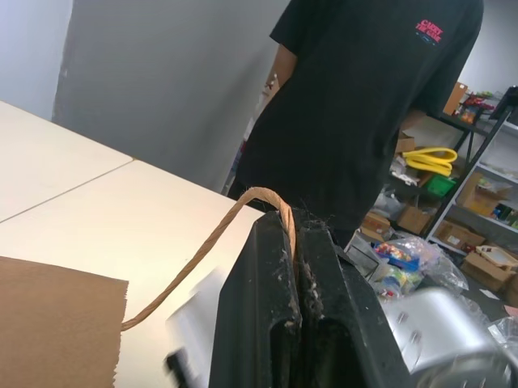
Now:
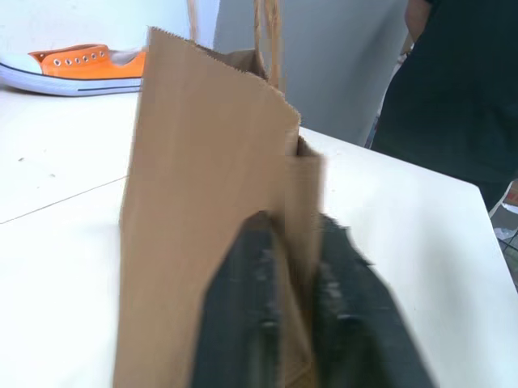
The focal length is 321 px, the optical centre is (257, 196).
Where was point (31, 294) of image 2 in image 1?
out of view
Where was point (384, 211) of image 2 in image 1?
hidden
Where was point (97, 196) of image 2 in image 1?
out of view
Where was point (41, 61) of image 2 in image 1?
out of view
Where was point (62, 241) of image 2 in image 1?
out of view
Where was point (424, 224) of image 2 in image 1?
hidden
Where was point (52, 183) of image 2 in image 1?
out of view
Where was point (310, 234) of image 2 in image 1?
moved
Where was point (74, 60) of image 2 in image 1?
out of view
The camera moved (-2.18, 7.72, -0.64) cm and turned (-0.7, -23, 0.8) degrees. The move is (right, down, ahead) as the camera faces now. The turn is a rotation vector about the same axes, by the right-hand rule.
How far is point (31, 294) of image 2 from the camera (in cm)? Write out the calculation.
In image 1: out of view, so can't triangulate
Depth by eye ≈ 20.3 cm
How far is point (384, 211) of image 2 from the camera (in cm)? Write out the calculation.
In image 1: hidden, so can't triangulate
Depth by eye ≈ 40.3 cm
